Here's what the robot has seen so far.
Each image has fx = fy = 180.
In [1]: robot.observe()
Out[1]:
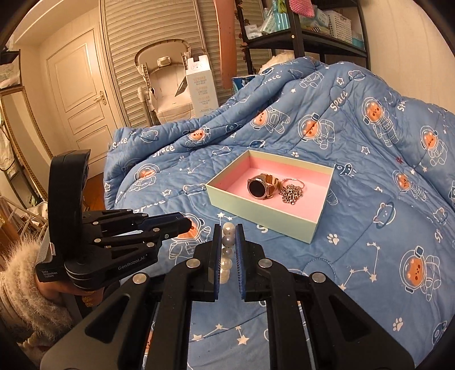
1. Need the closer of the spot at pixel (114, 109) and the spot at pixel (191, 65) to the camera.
the spot at pixel (191, 65)
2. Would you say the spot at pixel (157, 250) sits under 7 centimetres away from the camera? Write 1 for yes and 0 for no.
0
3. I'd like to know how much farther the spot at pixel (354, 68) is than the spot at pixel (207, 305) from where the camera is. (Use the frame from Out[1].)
13 centimetres
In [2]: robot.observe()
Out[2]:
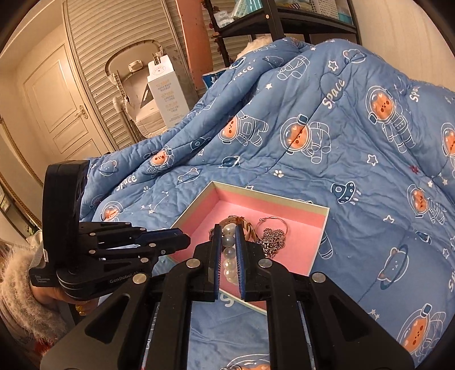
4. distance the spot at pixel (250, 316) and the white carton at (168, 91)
70 centimetres
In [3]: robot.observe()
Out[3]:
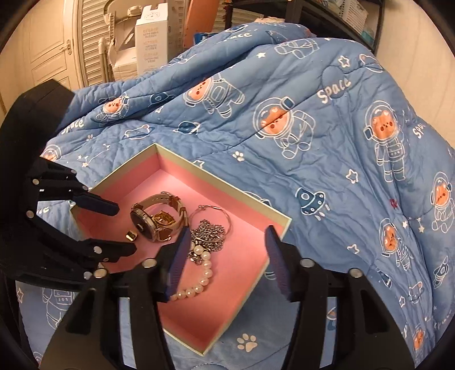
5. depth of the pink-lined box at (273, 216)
18 centimetres
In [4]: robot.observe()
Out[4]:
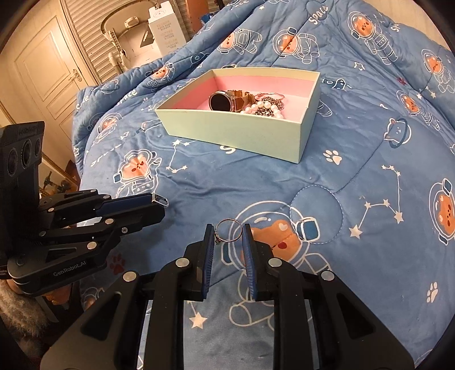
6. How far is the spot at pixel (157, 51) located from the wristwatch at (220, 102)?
131 centimetres
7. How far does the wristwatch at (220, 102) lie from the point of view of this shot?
23 centimetres
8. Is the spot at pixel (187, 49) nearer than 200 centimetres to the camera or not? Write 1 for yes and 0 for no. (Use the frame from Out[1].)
1
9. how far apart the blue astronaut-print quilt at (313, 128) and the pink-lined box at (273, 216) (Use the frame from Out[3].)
17 centimetres
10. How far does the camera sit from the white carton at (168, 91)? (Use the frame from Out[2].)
57 centimetres
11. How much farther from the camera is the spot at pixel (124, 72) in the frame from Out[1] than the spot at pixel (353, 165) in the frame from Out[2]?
86 centimetres
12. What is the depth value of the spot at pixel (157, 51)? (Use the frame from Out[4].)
100 centimetres
